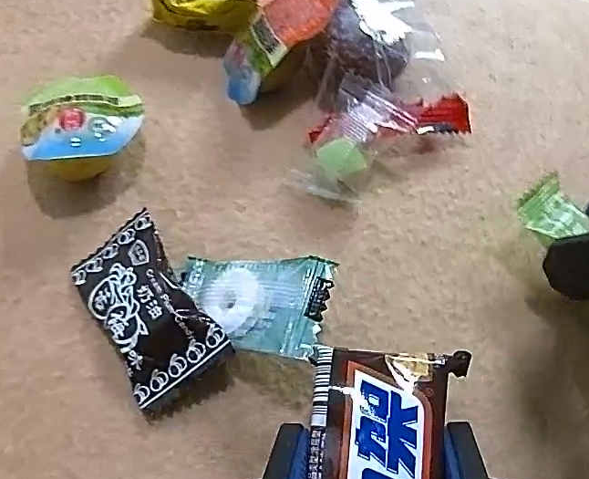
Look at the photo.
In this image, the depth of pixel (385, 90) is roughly 0.17 m.
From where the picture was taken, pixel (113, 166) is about 0.17 m away.
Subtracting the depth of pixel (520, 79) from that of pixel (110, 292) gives -0.07 m.
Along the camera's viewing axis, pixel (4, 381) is 0.13 m out.
